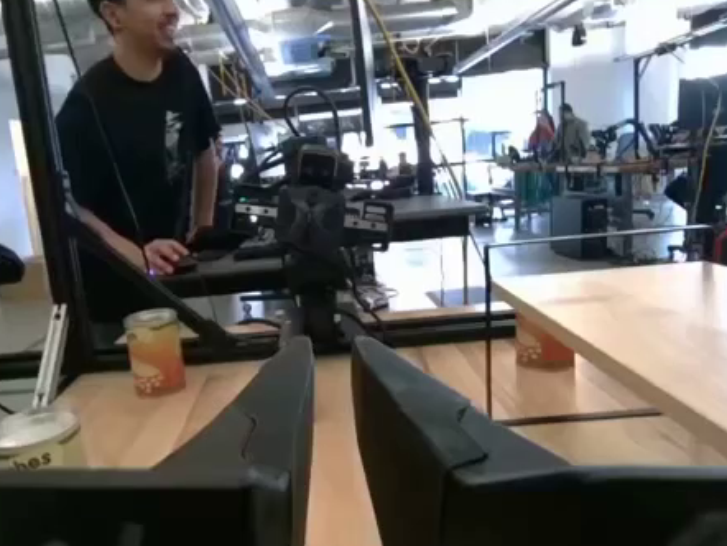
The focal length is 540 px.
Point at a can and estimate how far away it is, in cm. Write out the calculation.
Pixel: (153, 334)
Edge pixels: (149, 309), (162, 394)
Size in pixels = √((162 - 149)² + (394 - 309)²) = 86 px
True size ≈ 10.7 cm
Distance = focal length · true size / size in pixels = 540 · 10.7 / 86 = 67.2 cm
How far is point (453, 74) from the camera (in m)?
4.62
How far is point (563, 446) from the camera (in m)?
0.48
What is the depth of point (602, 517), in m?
0.04
